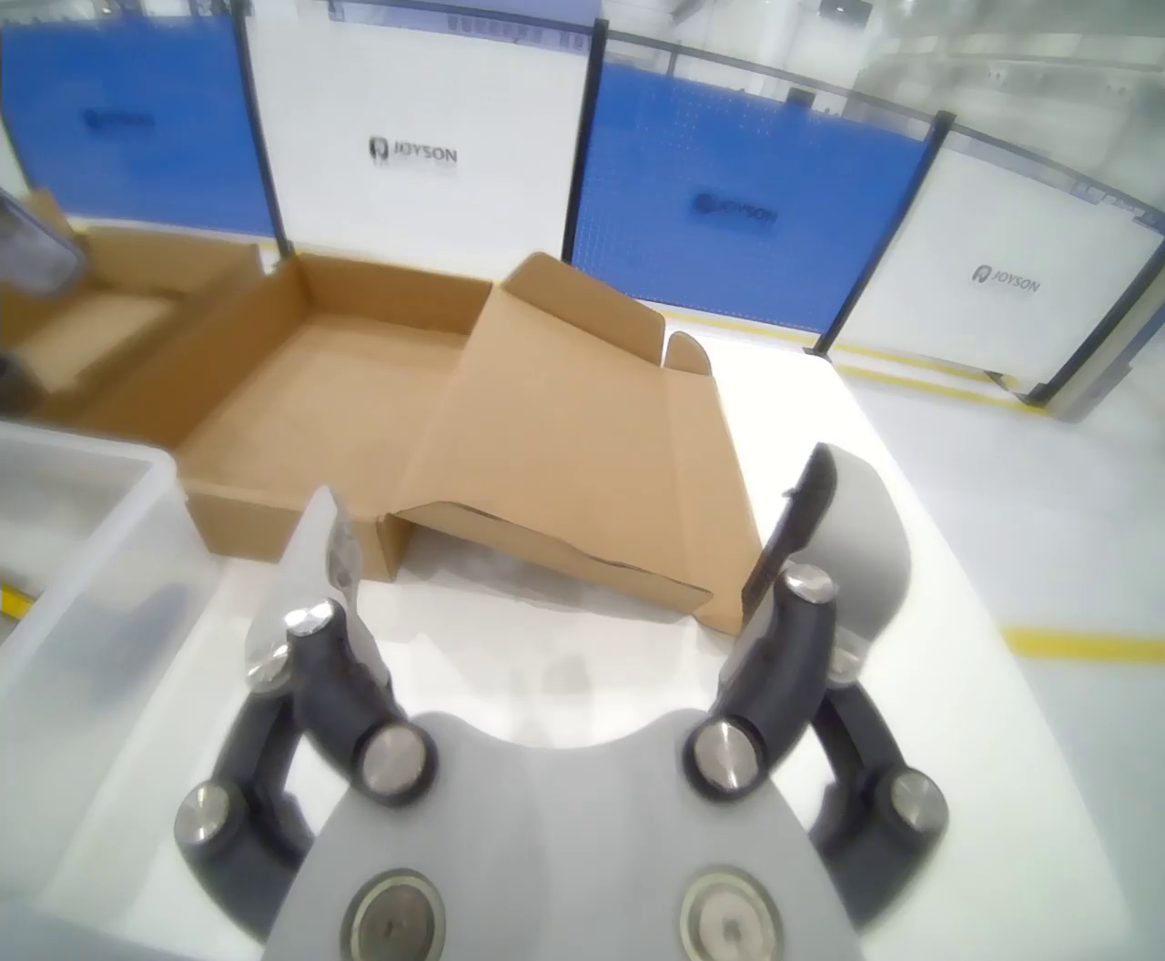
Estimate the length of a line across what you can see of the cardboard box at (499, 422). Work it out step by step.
Actual size ≈ 48.9 cm
Edge pixels: (141, 366), (736, 459)
Size in pixels = sqrt((736 - 141)^2 + (459 - 366)^2) = 602 px
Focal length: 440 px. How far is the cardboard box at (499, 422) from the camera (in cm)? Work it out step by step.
Depth = focal length * actual size / size in pixels = 440 * 48.9 / 602 = 35.7 cm
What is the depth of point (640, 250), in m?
2.215
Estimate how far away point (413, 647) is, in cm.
25.9
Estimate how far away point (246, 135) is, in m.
1.954
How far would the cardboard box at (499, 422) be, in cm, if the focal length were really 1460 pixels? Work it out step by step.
Depth = focal length * actual size / size in pixels = 1460 * 48.9 / 602 = 118.6 cm
